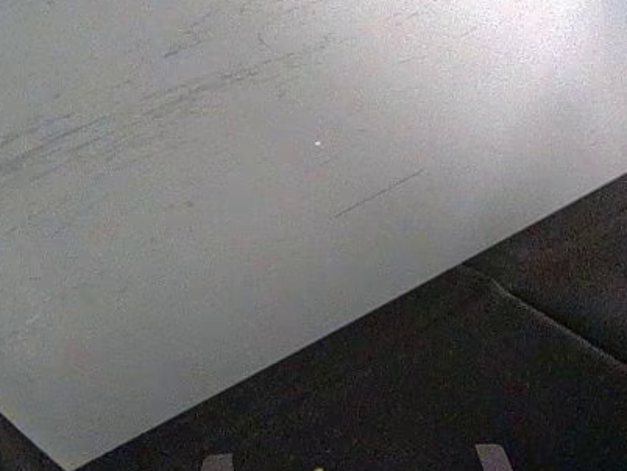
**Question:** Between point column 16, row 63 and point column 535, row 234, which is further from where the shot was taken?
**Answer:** point column 16, row 63

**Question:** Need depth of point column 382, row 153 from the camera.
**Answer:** 73.7 centimetres

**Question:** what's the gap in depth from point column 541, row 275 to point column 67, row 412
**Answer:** 32.2 centimetres

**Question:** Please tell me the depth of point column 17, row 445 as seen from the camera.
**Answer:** 61.3 centimetres

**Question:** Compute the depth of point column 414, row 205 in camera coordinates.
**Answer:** 77.3 centimetres

